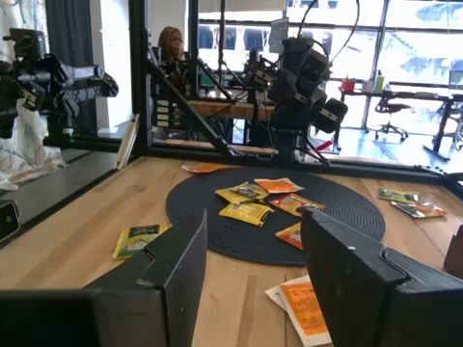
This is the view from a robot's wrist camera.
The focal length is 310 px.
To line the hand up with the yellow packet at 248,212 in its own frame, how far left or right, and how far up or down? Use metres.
right by 0.018 m and down by 0.193 m

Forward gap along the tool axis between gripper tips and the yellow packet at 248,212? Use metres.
0.371 m

